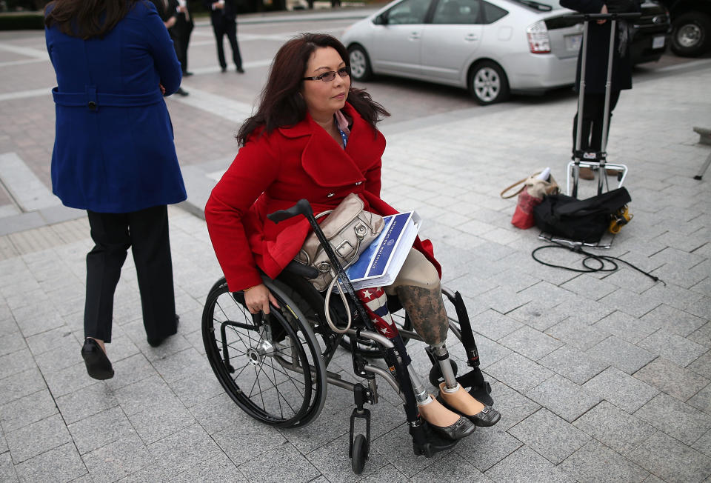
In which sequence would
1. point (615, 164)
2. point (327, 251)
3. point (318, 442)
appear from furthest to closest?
point (615, 164) > point (318, 442) > point (327, 251)

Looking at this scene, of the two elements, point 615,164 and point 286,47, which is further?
point 615,164

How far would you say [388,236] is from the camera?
7.50 ft

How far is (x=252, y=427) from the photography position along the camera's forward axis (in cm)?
267

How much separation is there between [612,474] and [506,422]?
1.49 feet

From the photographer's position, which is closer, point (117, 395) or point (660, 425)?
point (660, 425)

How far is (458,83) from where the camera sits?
9.02 m

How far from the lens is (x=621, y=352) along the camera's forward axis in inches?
116

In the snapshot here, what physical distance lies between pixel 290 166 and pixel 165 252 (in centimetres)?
117

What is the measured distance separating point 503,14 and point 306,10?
75.8 feet

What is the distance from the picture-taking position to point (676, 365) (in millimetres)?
2826

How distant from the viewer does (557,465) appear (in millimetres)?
2305

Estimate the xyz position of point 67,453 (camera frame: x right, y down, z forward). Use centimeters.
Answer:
(-119, 88, 254)

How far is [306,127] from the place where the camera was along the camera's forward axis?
2.31 metres

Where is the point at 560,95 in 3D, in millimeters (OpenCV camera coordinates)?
(3014, -2153, 9016)

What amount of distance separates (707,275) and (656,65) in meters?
8.34

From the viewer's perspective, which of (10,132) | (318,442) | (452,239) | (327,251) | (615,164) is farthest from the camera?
(10,132)

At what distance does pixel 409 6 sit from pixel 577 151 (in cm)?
569

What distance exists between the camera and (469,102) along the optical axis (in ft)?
29.8

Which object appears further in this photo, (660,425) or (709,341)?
(709,341)

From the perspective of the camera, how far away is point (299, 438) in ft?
8.45

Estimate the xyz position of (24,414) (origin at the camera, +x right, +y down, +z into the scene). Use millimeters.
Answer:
(-1508, 788, 2793)

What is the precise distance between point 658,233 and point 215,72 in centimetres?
1010
